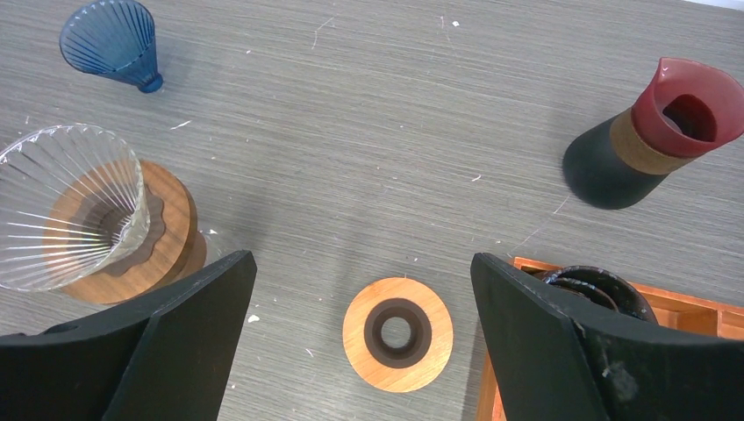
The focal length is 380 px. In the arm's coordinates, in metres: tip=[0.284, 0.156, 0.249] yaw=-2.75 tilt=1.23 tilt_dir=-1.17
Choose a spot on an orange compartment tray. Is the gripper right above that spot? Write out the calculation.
Orange compartment tray: pixel (688, 313)
Going straight down, the gripper lands at: (371, 315)
Offset right in the image ~ 0.289 m
Offset up in the image ~ 0.000 m
Image right, in the arm's axes = (cos(yaw), sin(yaw)) = (cos(-2.75), sin(-2.75)) = (-0.924, -0.382)
Image up, in the arm's axes = (-sin(yaw), cos(yaw)) = (0.382, -0.924)
Move = offset right * image right + offset up * image up = 0.289 * (-0.924, -0.382) + 0.000 * (0.382, -0.924) = (-0.267, -0.110) m
New position = tip + move = (0.284, 0.156) + (-0.267, -0.110) = (0.017, 0.046) m
Distance to move = sqrt((-0.267)**2 + (-0.110)**2) = 0.289 m
Lined up (within 0.02 m)? 0.289 >= 0.02, so no
